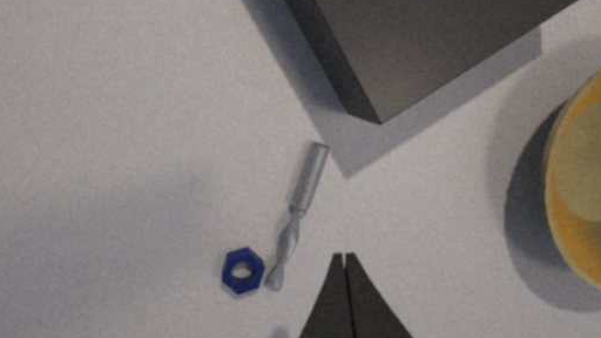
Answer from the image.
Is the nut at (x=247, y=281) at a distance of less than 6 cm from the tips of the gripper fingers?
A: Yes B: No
B: No
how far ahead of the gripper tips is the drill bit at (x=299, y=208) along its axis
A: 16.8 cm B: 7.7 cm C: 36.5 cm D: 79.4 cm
B: 7.7 cm
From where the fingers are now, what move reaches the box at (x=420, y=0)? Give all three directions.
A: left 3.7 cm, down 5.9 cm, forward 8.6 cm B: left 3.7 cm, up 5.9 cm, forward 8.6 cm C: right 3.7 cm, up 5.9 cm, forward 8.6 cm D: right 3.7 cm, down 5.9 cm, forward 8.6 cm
C: right 3.7 cm, up 5.9 cm, forward 8.6 cm
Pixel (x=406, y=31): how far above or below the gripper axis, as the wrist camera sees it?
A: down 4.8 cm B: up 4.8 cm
B: up 4.8 cm
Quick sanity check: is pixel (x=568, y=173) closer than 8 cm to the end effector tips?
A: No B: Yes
A: No
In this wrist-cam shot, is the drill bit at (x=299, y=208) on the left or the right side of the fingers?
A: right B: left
B: left
